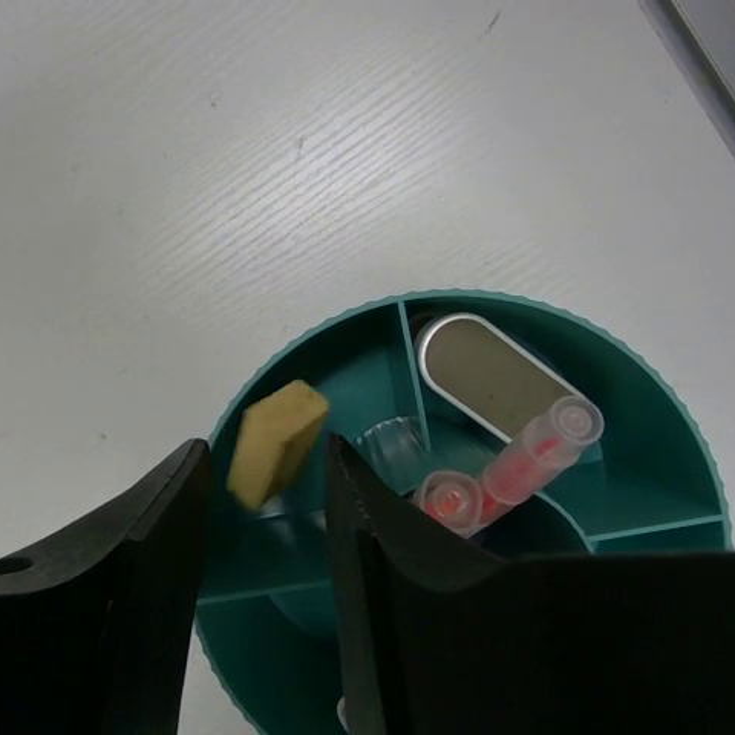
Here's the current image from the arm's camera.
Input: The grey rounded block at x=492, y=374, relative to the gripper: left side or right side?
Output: right
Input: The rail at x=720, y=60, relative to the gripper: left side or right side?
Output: right
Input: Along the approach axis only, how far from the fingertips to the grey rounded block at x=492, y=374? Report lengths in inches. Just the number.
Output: 1.6
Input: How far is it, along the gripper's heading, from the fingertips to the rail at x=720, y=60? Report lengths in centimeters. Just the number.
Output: 18.4
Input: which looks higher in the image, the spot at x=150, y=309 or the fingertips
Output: the spot at x=150, y=309
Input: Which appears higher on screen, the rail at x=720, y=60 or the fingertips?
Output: the rail at x=720, y=60
